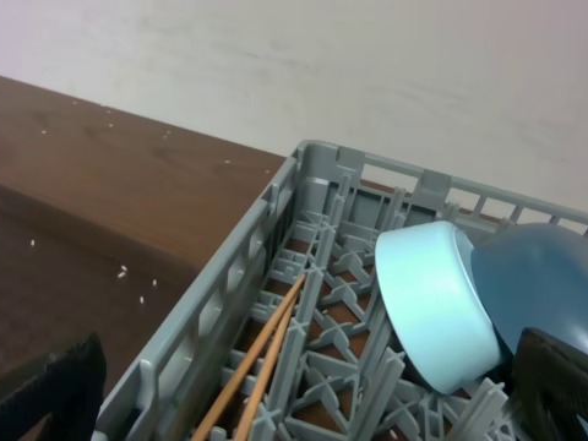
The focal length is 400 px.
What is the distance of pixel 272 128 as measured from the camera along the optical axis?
2.036 feet

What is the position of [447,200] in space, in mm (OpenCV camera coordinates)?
(177, -23, 449)

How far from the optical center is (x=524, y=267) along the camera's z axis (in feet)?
0.781

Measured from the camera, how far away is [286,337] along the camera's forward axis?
0.279 m

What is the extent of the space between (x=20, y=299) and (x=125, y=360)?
10.1 centimetres

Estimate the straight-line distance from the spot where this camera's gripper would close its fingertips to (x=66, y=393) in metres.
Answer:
0.051

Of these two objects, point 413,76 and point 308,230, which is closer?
point 308,230

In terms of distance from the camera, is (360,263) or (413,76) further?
(413,76)

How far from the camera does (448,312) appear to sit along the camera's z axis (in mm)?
228

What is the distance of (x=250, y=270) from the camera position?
0.964 feet

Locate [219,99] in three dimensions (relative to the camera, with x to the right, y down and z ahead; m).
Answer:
(-0.114, -0.188, 0.624)

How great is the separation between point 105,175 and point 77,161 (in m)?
0.050

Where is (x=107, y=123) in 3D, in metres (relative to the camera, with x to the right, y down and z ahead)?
(-0.286, -0.150, 0.621)

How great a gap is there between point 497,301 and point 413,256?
0.055 metres

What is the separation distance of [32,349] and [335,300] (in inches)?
8.88

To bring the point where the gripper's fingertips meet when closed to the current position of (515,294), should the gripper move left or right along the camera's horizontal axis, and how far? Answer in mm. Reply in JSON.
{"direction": "right", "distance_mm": 126}

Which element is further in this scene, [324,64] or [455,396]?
[324,64]

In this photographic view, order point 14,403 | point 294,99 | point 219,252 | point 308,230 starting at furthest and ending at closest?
1. point 294,99
2. point 308,230
3. point 219,252
4. point 14,403

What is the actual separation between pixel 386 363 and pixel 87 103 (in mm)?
669

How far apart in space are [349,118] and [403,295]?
396 mm

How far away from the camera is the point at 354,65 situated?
0.547m

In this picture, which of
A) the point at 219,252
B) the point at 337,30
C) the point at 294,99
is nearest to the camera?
the point at 219,252

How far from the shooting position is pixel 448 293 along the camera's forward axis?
0.758ft

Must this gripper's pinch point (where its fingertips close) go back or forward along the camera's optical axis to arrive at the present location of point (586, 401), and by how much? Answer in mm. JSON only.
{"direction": "back", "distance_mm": 27}

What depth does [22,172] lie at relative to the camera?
1.509 feet

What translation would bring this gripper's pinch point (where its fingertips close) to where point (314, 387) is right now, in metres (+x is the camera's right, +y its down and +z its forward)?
(0.009, 0.075, 0.165)

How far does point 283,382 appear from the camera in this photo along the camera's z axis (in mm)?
264
